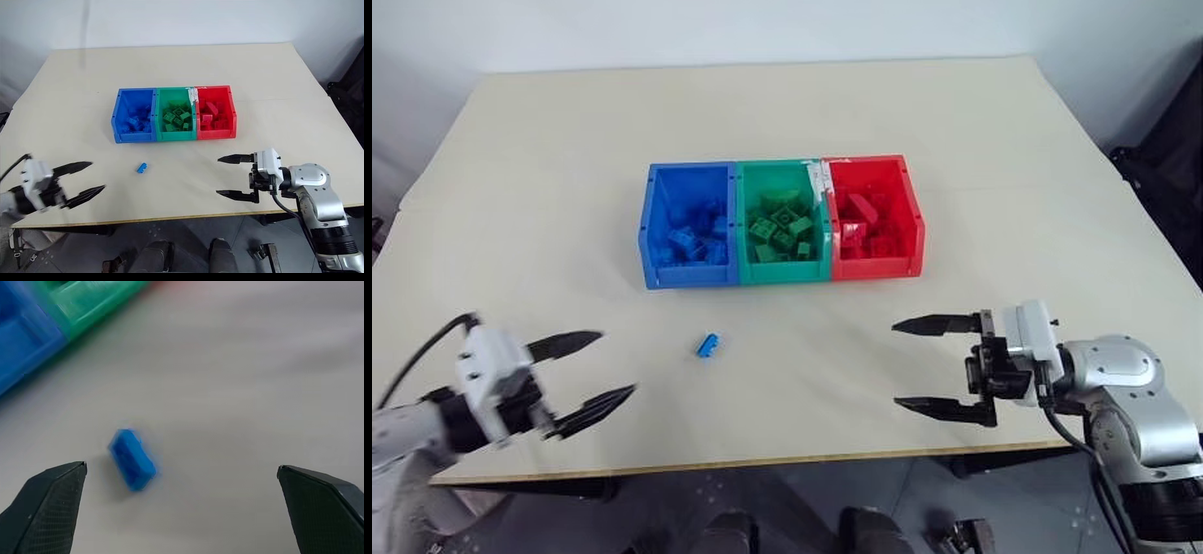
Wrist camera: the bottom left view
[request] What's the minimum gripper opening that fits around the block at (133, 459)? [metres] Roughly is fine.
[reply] 0.02 m
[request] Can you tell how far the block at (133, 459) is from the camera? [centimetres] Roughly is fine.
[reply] 15 cm
